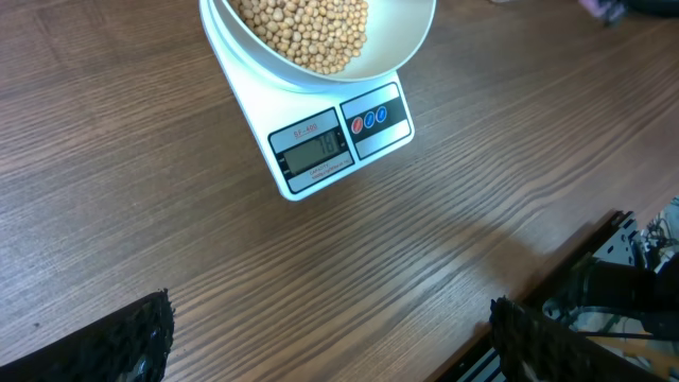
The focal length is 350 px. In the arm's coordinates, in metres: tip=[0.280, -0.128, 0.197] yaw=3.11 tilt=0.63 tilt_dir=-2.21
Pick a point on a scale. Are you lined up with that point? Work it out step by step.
Scale: at (329, 127)
Where the gripper would land if it went straight down: (242, 242)
Error right in the image ≈ 0.070 m
Error up in the image ≈ 0.099 m
Image right, in the arm's axes = (cos(yaw), sin(yaw)) = (cos(3.11), sin(3.11)) = (-1.000, 0.032)
Image up, in the arm's axes = (-sin(yaw), cos(yaw)) = (-0.032, -1.000)
Move = error right × image right + error up × image up = 0.070 × (-1.000, 0.032) + 0.099 × (-0.032, -1.000) = (-0.073, -0.097) m
Target = tip + move = (0.280, -0.128) + (-0.073, -0.097) = (0.207, -0.225) m
Distance to move = √((-0.073)² + (-0.097)²) = 0.121 m
Lined up (within 0.02 m)? 0.121 ≥ 0.02, so no
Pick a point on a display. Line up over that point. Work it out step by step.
Display: at (319, 148)
Where the gripper would land if it went straight down: (242, 242)
Error right in the image ≈ 0.061 m
Error up in the image ≈ 0.082 m
Image right, in the arm's axes = (cos(yaw), sin(yaw)) = (cos(3.11), sin(3.11)) = (-1.000, 0.032)
Image up, in the arm's axes = (-sin(yaw), cos(yaw)) = (-0.032, -1.000)
Move = error right × image right + error up × image up = 0.061 × (-1.000, 0.032) + 0.082 × (-0.032, -1.000) = (-0.064, -0.080) m
Target = tip + move = (0.280, -0.128) + (-0.064, -0.080) = (0.216, -0.208) m
Distance to move = √((-0.064)² + (-0.080)²) = 0.102 m
Already lined up (within 0.02 m)? 0.102 ≥ 0.02, so no
